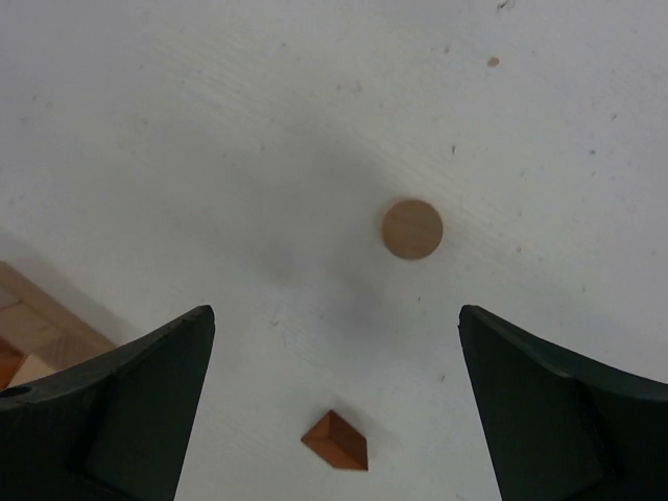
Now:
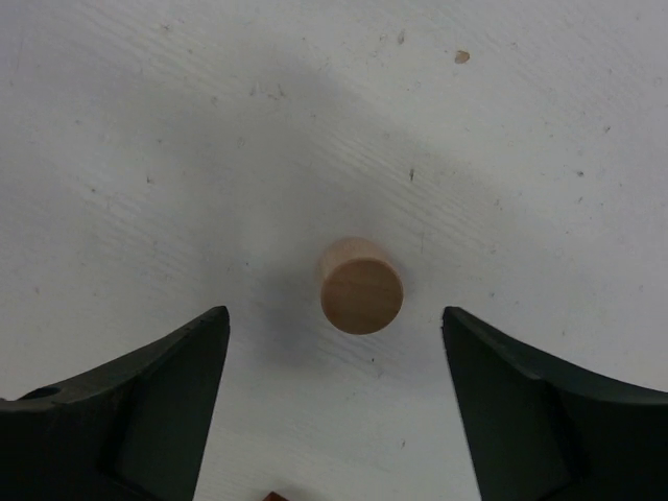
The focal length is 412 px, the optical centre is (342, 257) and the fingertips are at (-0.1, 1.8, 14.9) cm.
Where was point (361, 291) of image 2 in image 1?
[410, 225]
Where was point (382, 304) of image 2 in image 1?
[427, 236]
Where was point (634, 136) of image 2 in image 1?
[637, 122]
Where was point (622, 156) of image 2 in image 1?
[628, 138]
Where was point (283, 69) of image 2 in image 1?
[360, 71]
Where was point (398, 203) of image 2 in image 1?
[442, 170]
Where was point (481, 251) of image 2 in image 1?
[509, 213]
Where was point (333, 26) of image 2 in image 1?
[396, 42]
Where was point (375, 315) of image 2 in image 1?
[422, 244]
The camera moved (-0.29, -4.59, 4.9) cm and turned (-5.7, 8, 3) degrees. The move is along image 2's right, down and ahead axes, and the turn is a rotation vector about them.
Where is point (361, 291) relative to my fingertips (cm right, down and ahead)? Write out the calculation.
Match in image 1: (410, 225)
Lens distortion: small
Corrected for the turn = (410, 225) rotated by (5.7, -8, -3) degrees = (350, 182)
Disparity in y = 182 − 291 = -109 px
Pixels from centre = 182 − 257 = -75 px
Depth = (focal length × move down − pixels from centre × move ahead) / disparity = (412 × (-4.59) − (-75) × 4.9) / (-109) = (-1891.08 − (-367.5)) / (-109) = -1523.58 / (-109) = 14.0 cm
Right of the camera = (x − centre x) × depth / focal length = (361 − 342) × 14.0 / 412 = 0.6 cm
Down from the camera = (y − centre y) × depth / focal length = (291 − 257) × 14.0 / 412 = 1.2 cm
From the fingertips = (right, down, depth) − fingertips = (0.6, 1.2, 14.0) − (-0.1, 1.8, 14.9) = (0.7, -0.6, -0.9) cm
If I closed now, would that point be between the fingertips? maybe
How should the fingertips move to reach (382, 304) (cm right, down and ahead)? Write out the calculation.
Match in image 1: (427, 236)
Lens distortion: small
Corrected for the turn = (427, 236) rotated by (5.7, -8, -3) degrees = (367, 192)
Disparity in y = 192 − 304 = -112 px
Pixels from centre = 192 − 257 = -65 px
Depth = (focal length × move down − pixels from centre × move ahead) / disparity = (412 × (-4.59) − (-65) × 4.9) / (-112) = (-1891.08 − (-318.5)) / (-112) = -1572.58 / (-112) = 14.0 cm
Right of the camera = (x − centre x) × depth / focal length = (382 − 342) × 14.0 / 412 = 1.4 cm
Down from the camera = (y − centre y) × depth / focal length = (304 − 257) × 14.0 / 412 = 1.6 cm
From the fingertips = (right, down, depth) − fingertips = (1.4, 1.6, 14.0) − (-0.1, 1.8, 14.9) = (1.5, -0.2, -0.9) cm
If I closed now, would that point be between the fingertips? yes
